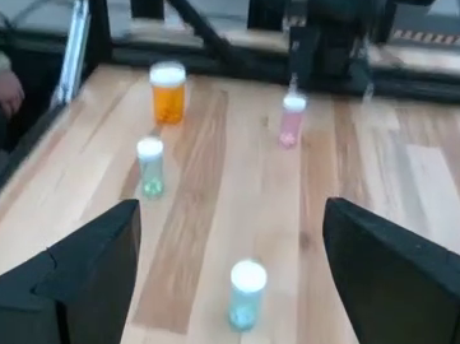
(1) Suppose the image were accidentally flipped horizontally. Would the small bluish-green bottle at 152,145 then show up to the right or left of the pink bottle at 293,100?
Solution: Right.
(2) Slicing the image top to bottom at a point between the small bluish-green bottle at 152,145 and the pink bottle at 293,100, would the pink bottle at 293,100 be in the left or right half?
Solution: Right.
